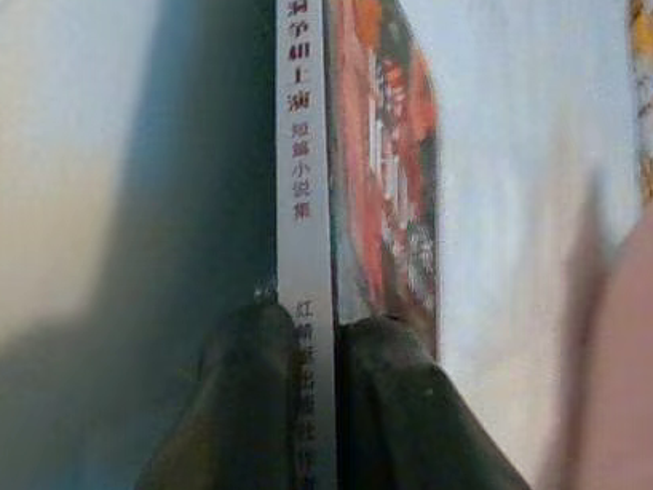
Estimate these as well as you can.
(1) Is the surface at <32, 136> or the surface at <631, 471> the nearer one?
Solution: the surface at <32, 136>
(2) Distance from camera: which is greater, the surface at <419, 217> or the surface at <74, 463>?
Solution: It would be the surface at <419, 217>.
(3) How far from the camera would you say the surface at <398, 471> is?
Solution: The surface at <398, 471> sits about 6.4 cm away.
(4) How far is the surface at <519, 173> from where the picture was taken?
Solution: That's 35.6 cm.
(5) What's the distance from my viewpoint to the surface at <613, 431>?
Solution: Depth: 34.4 cm.
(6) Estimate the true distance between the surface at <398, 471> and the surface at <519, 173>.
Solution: Best guess: 31.2 cm.
